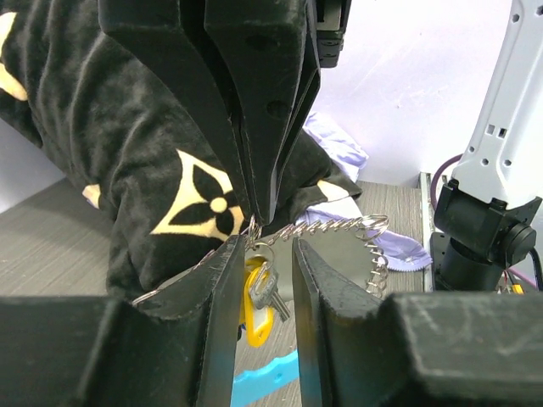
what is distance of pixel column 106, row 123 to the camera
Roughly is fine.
42 cm

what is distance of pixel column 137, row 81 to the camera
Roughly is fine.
42 cm

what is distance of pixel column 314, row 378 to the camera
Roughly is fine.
7 cm

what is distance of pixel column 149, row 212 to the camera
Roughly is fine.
40 cm

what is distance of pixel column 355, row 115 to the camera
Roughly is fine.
66 cm

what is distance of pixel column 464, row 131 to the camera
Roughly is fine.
61 cm

